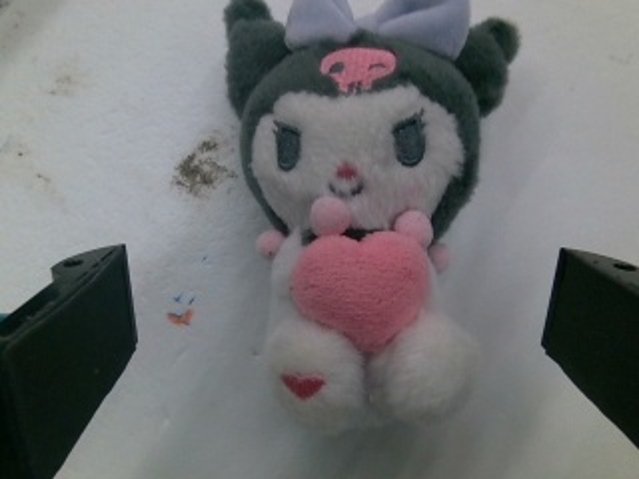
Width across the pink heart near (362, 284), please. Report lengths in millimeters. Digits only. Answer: 27
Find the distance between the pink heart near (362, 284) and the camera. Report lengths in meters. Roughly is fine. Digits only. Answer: 0.09
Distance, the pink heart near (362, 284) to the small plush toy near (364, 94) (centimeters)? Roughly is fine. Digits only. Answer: 4
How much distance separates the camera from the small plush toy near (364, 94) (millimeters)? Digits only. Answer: 100
